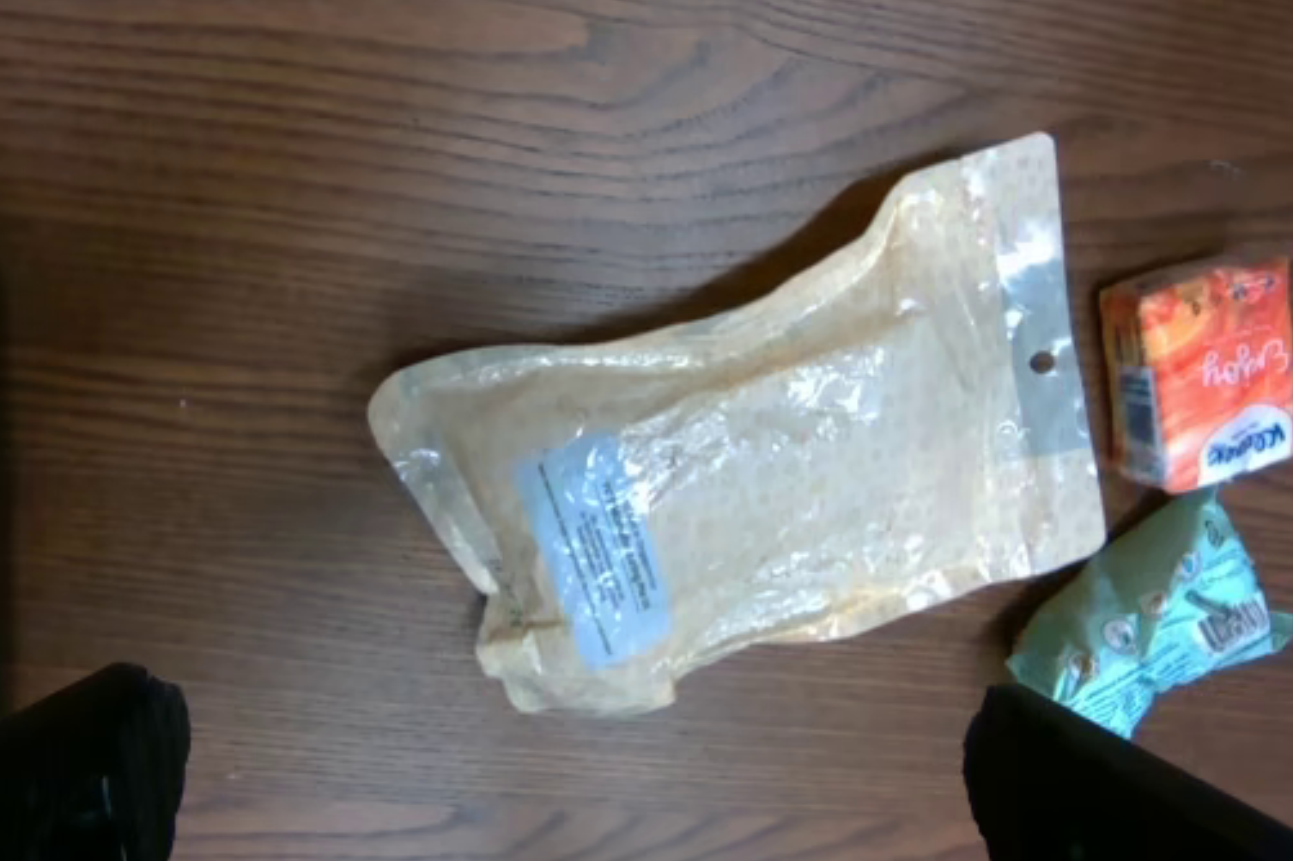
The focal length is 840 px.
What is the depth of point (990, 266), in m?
0.27
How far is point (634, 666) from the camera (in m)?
0.28
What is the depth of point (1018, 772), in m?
0.09
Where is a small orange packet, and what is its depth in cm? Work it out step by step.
Pixel: (1196, 318)
Opposite edges: (1193, 263), (1211, 484)
Span in pixels = √((1211 - 1193)² + (484 - 263)²) = 222 px
True span ≈ 7.7 cm
Distance from the camera = focal length · true span / span in pixels = 840 · 7.7 / 222 = 29.1 cm
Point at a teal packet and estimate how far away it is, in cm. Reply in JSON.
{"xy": [1157, 619], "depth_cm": 29.5}
